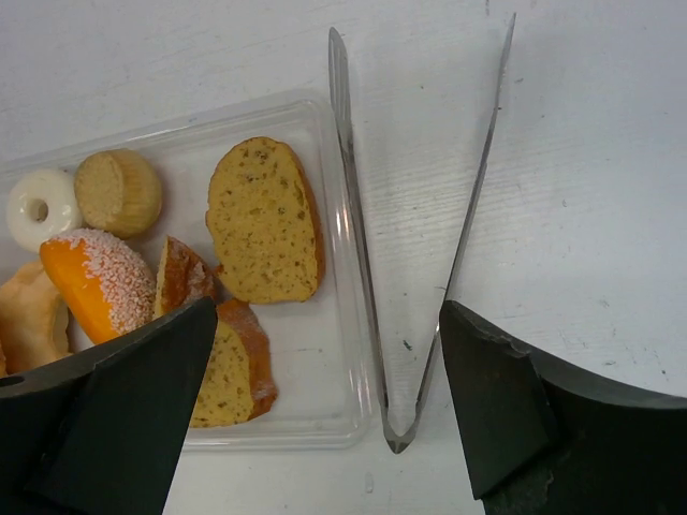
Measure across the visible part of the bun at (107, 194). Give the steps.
Real span: about 6.2 cm
Endpoints: (75, 194), (162, 194)
Span in pixels = 162 - 75 = 87 px
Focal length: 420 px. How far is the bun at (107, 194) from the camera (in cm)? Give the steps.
Distance = focal length * real span / span in pixels = 420 * 6.2 / 87 = 29.9 cm
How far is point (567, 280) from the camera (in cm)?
26.1
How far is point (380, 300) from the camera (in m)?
0.29
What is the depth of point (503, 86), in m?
0.27
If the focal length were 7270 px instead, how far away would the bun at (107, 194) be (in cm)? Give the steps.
Distance = focal length * real span / span in pixels = 7270 * 6.2 / 87 = 518.1 cm
